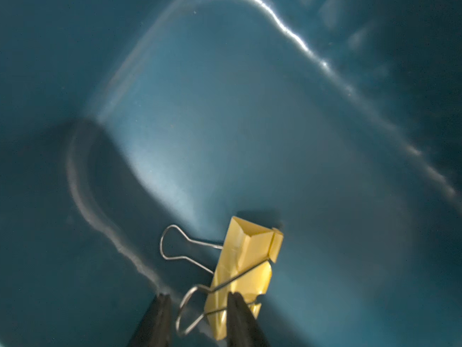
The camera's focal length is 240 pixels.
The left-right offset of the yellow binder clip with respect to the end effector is 0.024 metres to the right.
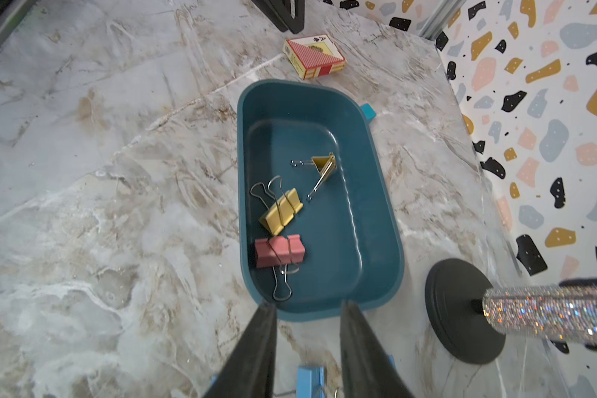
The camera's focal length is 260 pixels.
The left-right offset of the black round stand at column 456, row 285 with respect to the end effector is 0.186 metres to the right.
